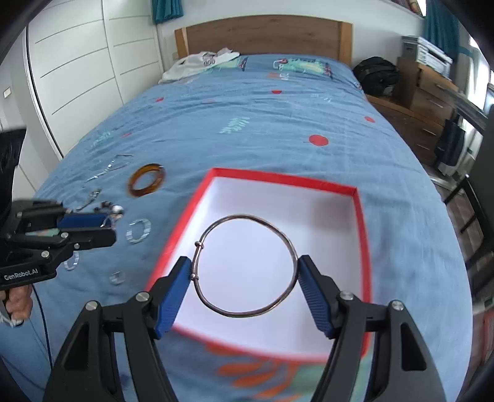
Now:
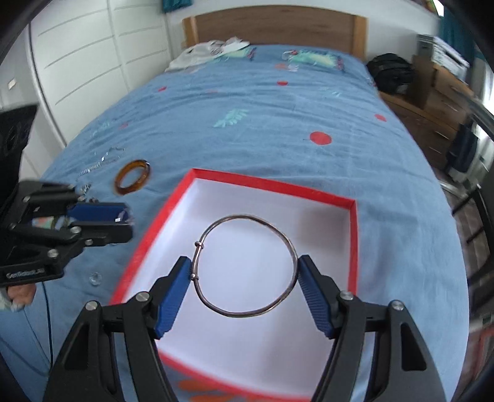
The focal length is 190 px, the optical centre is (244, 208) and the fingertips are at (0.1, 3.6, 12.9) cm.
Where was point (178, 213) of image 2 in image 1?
[202, 209]
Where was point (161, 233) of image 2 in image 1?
[188, 228]
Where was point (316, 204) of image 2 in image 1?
[323, 193]
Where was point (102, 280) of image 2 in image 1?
[126, 278]
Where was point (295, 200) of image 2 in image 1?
[304, 191]
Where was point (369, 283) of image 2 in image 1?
[376, 256]
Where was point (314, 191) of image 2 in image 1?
[321, 182]
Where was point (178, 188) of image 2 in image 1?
[201, 186]
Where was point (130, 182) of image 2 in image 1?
[145, 185]
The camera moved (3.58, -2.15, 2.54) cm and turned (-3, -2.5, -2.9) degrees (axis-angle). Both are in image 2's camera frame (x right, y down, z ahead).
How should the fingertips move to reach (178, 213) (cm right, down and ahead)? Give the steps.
In image 1: (202, 209)
Lens distortion: small
Without the rotation = (202, 209) rotated by (3, 2.5, 2.9) degrees = (211, 197)
Shift in x = 211 - 178 = 33 px
Pixels from centre = 211 - 244 = -33 px
Depth = (focal length * move right - pixels from centre * move ahead) / shift = (190 * 3.58 - (-33) * 2.54) / 33 = (680.2 - (-83.82)) / 33 = 764.02 / 33 = 23.2 cm
Right of the camera ~ -8.4 cm
Down from the camera ~ 0.7 cm
From the fingertips = (right, down, depth) - fingertips = (-8.4, 0.7, 23.2) - (0.1, 3.6, 12.9) = (-8.5, -2.9, 10.3) cm
Is that point where the fingertips would close? no
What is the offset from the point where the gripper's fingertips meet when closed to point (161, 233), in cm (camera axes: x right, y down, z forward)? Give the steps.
In image 1: (188, 228)
Lens distortion: too large to triangulate
Estimated depth ~ 19.9 cm
Right of the camera ~ -9.3 cm
Down from the camera ~ 2.9 cm
From the fingertips = (right, down, depth) - fingertips = (-9.3, 2.9, 19.9) - (0.1, 3.6, 12.9) = (-9.4, -0.7, 7.0) cm
Is that point where the fingertips would close? no
